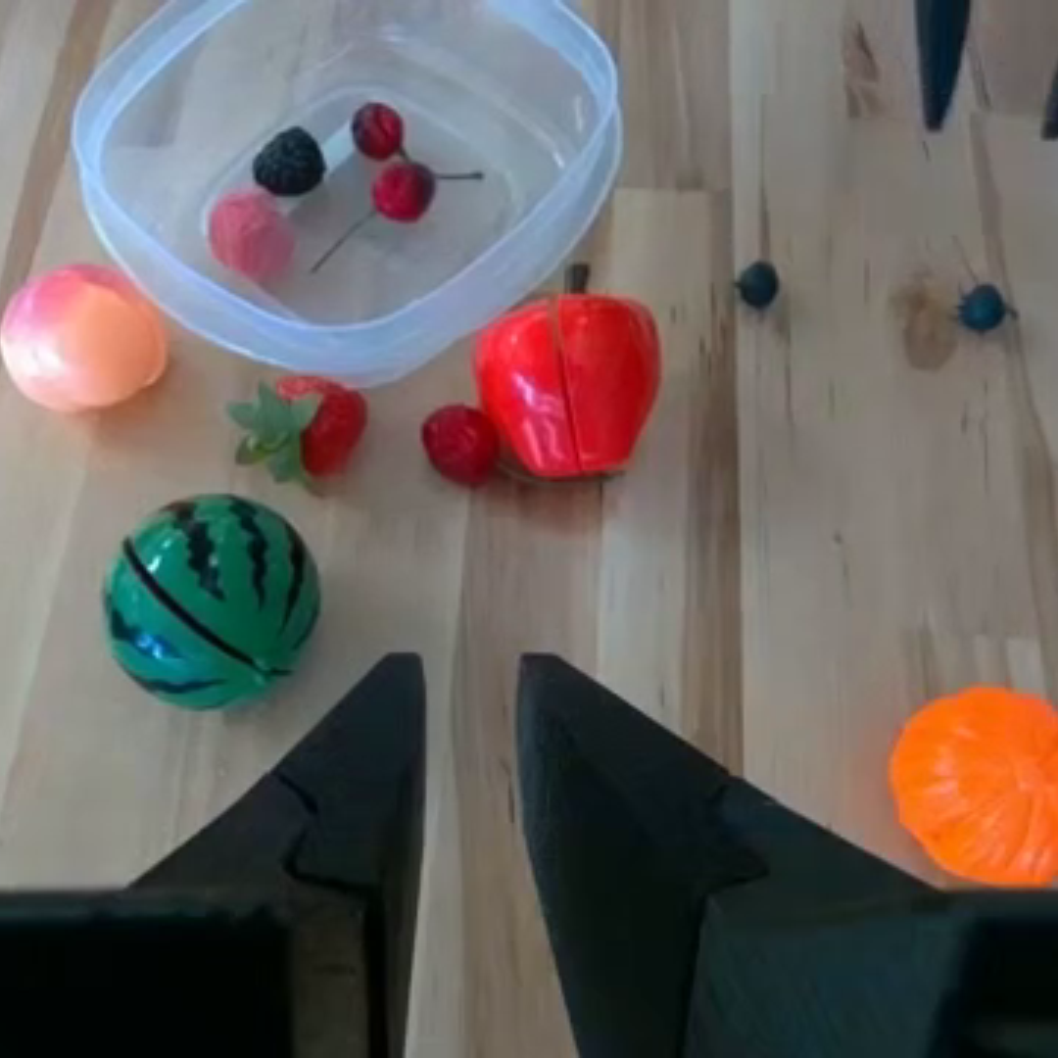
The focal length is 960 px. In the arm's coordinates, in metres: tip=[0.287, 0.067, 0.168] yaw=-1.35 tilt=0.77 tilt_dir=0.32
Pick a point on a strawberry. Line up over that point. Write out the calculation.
Strawberry: pixel (307, 421)
Where the gripper would land: (500, 857)
Gap right in the image ≈ -0.055 m
Gap up in the image ≈ 0.130 m
Image right, in the arm's axes = (cos(yaw), sin(yaw)) = (cos(-1.35), sin(-1.35)) = (0.219, -0.976)
Image up, in the arm's axes = (-sin(yaw), cos(yaw)) = (0.976, 0.219)
Move = gap right · image right + gap up · image up = -0.055 · (0.219, -0.976) + 0.130 · (0.976, 0.219) = (0.115, 0.082) m
New position = tip + move = (0.287, 0.067) + (0.115, 0.082) = (0.402, 0.149) m
Distance to move = √(0.115² + 0.082²) = 0.141 m
Lined up before moving (within 0.02 m)? 0.141 ≥ 0.02, so no
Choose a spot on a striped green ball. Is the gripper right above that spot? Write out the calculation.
Striped green ball: pixel (213, 586)
Where the gripper would land: (500, 857)
Gap right in the image ≈ -0.072 m
Gap up in the image ≈ 0.063 m
Image right, in the arm's axes = (cos(yaw), sin(yaw)) = (cos(-1.35), sin(-1.35)) = (0.219, -0.976)
Image up, in the arm's axes = (-sin(yaw), cos(yaw)) = (0.976, 0.219)
Move = gap right · image right + gap up · image up = -0.072 · (0.219, -0.976) + 0.063 · (0.976, 0.219) = (0.046, 0.084) m
New position = tip + move = (0.287, 0.067) + (0.046, 0.084) = (0.333, 0.151) m
Distance to move = √(0.046² + 0.084²) = 0.096 m
Lined up (within 0.02 m)? 0.096 ≥ 0.02, so no
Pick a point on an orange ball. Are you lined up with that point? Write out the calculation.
Orange ball: pixel (83, 327)
Where the gripper would land: (500, 857)
Gap right in the image ≈ -0.128 m
Gap up in the image ≈ 0.161 m
Image right, in the arm's axes = (cos(yaw), sin(yaw)) = (cos(-1.35), sin(-1.35)) = (0.219, -0.976)
Image up, in the arm's axes = (-sin(yaw), cos(yaw)) = (0.976, 0.219)
Move = gap right · image right + gap up · image up = -0.128 · (0.219, -0.976) + 0.161 · (0.976, 0.219) = (0.129, 0.160) m
New position = tip + move = (0.287, 0.067) + (0.129, 0.160) = (0.416, 0.227) m
Distance to move = √(0.129² + 0.160²) = 0.206 m
Lined up (within 0.02 m)? 0.206 ≥ 0.02, so no
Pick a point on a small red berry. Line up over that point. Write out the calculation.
Small red berry: pixel (456, 436)
Where the gripper would land: (500, 857)
Gap right in the image ≈ -0.008 m
Gap up in the image ≈ 0.127 m
Image right, in the arm's axes = (cos(yaw), sin(yaw)) = (cos(-1.35), sin(-1.35)) = (0.219, -0.976)
Image up, in the arm's axes = (-sin(yaw), cos(yaw)) = (0.976, 0.219)
Move = gap right · image right + gap up · image up = -0.008 · (0.219, -0.976) + 0.127 · (0.976, 0.219) = (0.122, 0.036) m
New position = tip + move = (0.287, 0.067) + (0.122, 0.036) = (0.409, 0.103) m
Distance to move = √(0.122² + 0.036²) = 0.127 m
Lined up before moving (within 0.02 m)? 0.127 ≥ 0.02, so no
